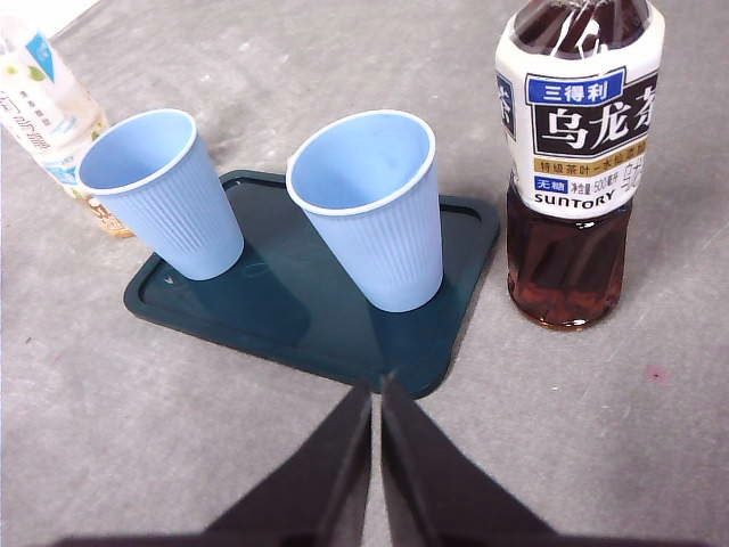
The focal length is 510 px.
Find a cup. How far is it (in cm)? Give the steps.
Location: (360, 177)
Edges: (357, 114), (370, 301)
Span in the image = √((370 - 357)² + (301 - 114)²) = 187 px
Actual span ≈ 11.7 cm
Depth = focal length · actual span / span in the image = 510 · 11.7 / 187 = 31.9 cm
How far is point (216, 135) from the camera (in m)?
0.532
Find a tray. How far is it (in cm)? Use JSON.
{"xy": [287, 307], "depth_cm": 36.4}
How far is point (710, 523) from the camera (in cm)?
23.0
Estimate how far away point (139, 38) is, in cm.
73.9
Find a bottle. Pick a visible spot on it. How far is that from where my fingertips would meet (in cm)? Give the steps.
Where the fingertips would meet: at (377, 395), depth ≈ 12.3 cm
Bottle: at (49, 113), depth ≈ 37.3 cm
Forward = object depth - fingertip depth = 37.3 - 12.3 = 25.0 cm
Right of the fingertips ≈ -23.5 cm
Down from the fingertips ≈ -14.5 cm
Total distance = √(forward² + right² + down²) = √(25.0² + (-23.5)² + (-14.5)²) = 37.2 cm
